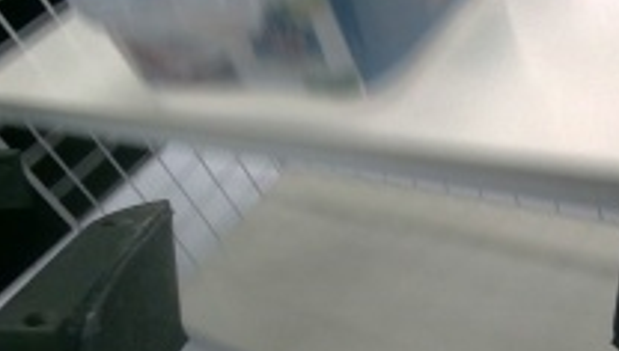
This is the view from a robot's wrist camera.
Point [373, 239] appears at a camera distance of 42.6cm.
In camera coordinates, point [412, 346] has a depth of 34.5cm.
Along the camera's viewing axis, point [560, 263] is 34.5cm out.
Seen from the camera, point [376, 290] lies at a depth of 38.9cm.
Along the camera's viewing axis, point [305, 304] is 40.7cm out.
